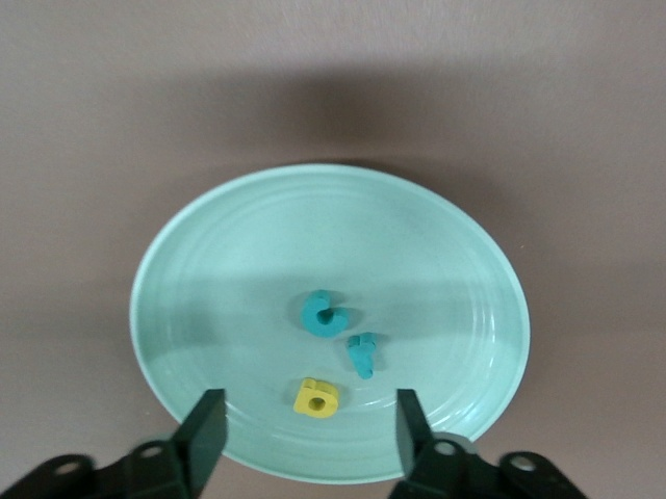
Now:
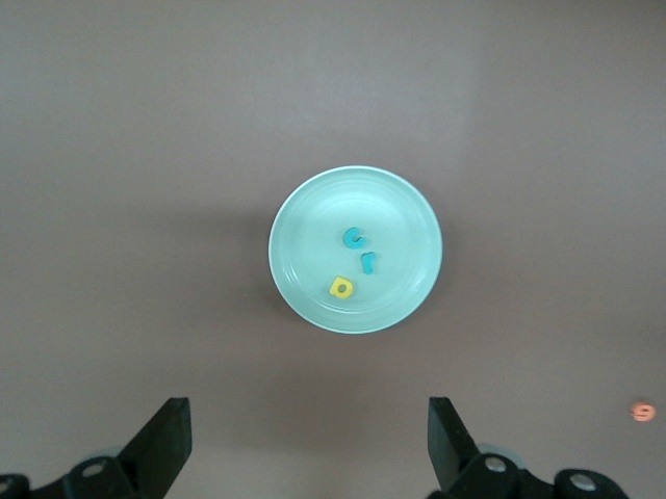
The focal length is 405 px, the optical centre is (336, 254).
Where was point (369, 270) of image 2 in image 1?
[368, 370]
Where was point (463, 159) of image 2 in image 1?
[588, 97]
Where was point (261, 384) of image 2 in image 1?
out of view
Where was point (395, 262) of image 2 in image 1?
[423, 347]
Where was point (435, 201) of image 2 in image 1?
[510, 211]
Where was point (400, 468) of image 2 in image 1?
out of view
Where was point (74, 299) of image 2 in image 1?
out of view
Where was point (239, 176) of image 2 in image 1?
[52, 207]
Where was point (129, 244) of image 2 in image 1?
out of view
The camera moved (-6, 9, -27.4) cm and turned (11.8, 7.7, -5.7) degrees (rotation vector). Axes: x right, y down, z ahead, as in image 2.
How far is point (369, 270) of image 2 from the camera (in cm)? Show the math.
In image 1: (368, 370)
Lens distortion: small
Without the rotation = (368, 370) rotated by (-11.8, -7.7, 5.7) degrees = (297, 468)
Disparity in y = 468 − 270 = 198 px
Pixels from centre = 468 − 254 = 214 px
Depth = (focal length × move down − pixels from centre × move ahead) ÷ disparity = (405 × 9 − 214 × (-27.4)) ÷ 198 = (3645 − (-5863.6)) ÷ 198 = 9508.6 ÷ 198 = 48.0 cm
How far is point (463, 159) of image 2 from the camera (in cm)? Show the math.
In image 1: (588, 97)
Lens distortion: small
Without the rotation = (588, 97) rotated by (-11.8, -7.7, 5.7) degrees = (517, 214)
Disparity in y = 214 − 159 = 55 px
Pixels from centre = 214 − 254 = -40 px
Depth = (focal length × move down − pixels from centre × move ahead) ÷ disparity = (405 × 9 − (-40) × (-27.4)) ÷ 55 = (3645 − 1096) ÷ 55 = 2549 ÷ 55 = 46.3 cm
